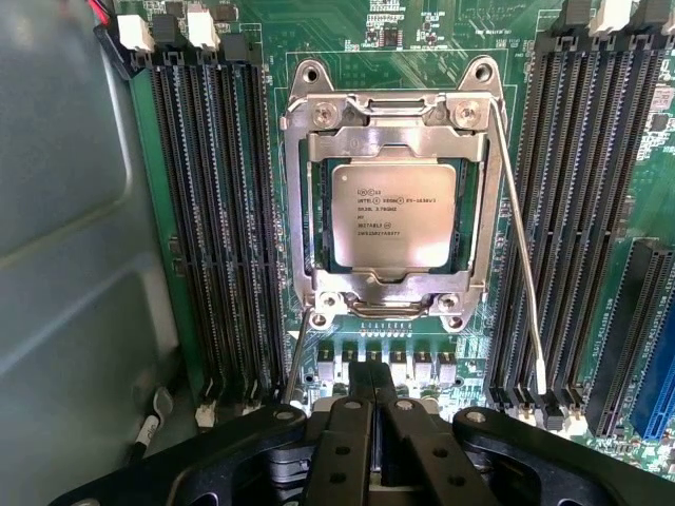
distance camera to pixel (x=312, y=253) (cm) ... 16
point-to-point distance pixel (x=496, y=101)–the socket seen at (x=301, y=265) (cm) ... 9
distance camera to the socket seen at (x=301, y=265) (cm) ... 16
d(pixel (x=93, y=330), pixel (x=469, y=182)) (cm) ... 13
farther one between pixel (x=93, y=330) and pixel (x=638, y=249) ... pixel (x=638, y=249)
